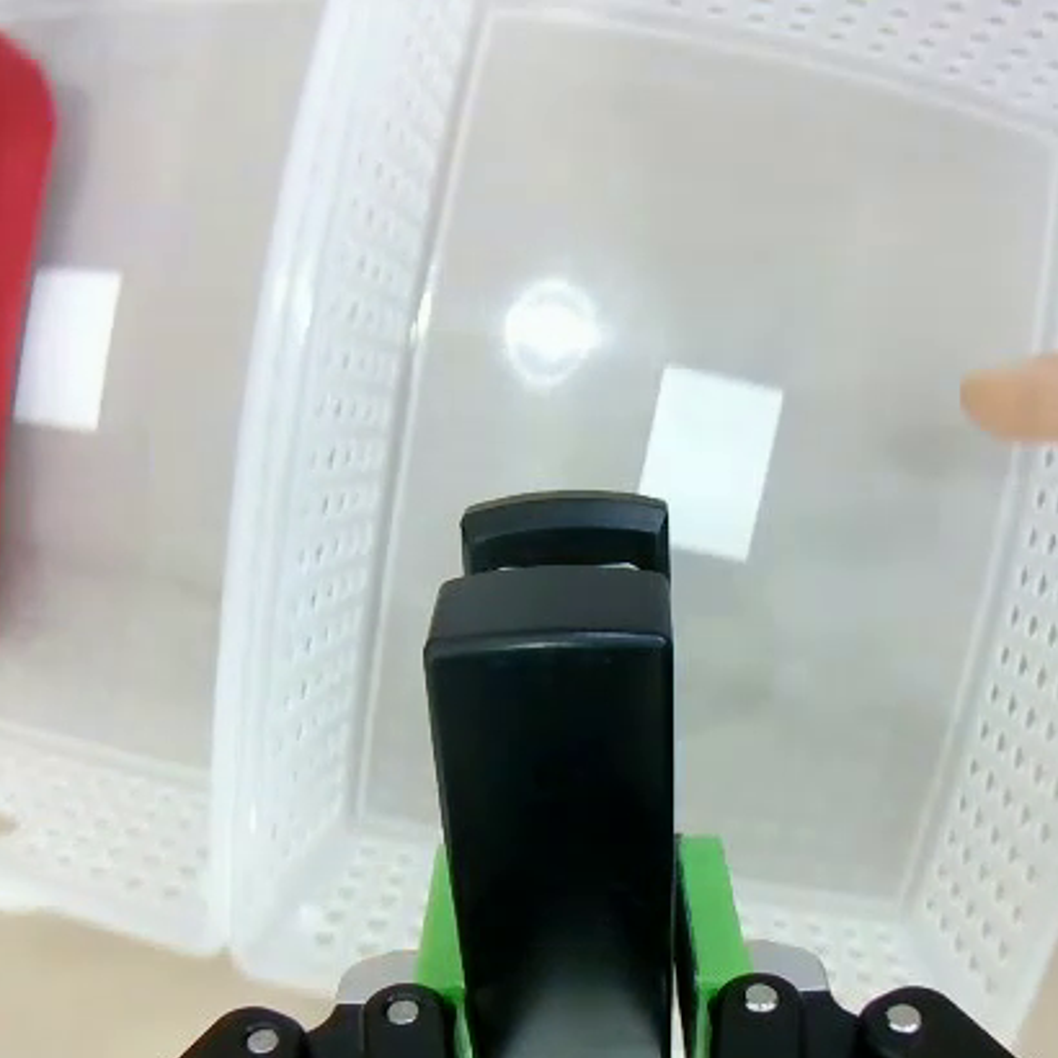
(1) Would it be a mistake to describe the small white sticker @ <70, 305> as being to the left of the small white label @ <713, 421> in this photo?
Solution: no
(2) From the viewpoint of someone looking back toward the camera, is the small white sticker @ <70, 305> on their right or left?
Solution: right
